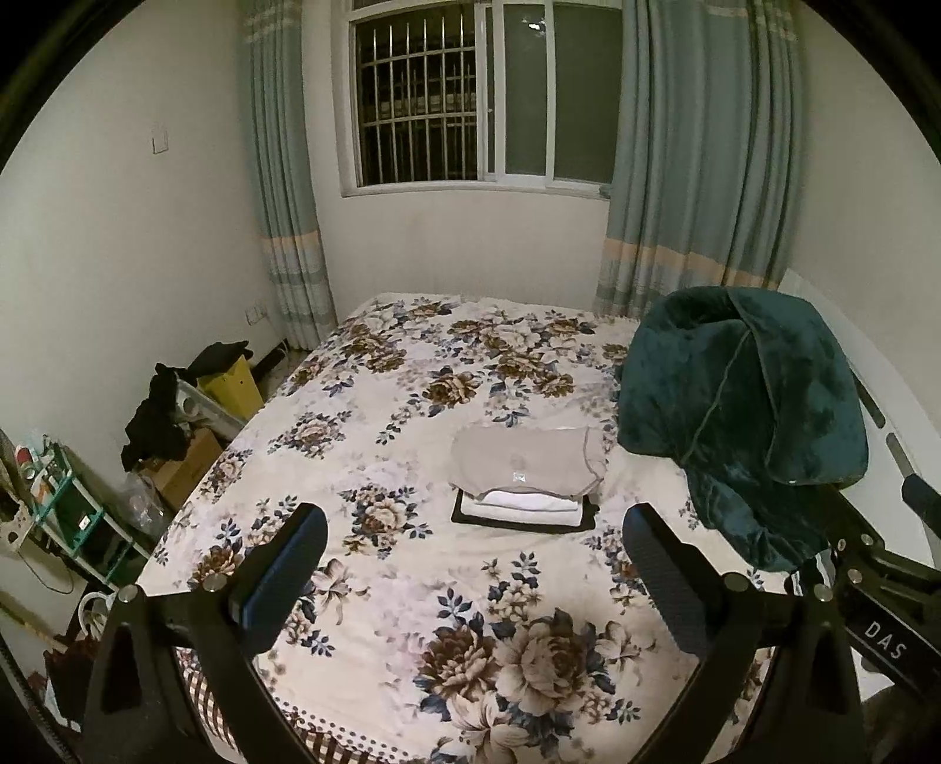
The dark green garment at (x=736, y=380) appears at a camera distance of 53.7 cm.
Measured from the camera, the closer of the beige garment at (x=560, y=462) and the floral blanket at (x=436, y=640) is the floral blanket.
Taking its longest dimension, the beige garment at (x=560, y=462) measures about 33.0 cm.
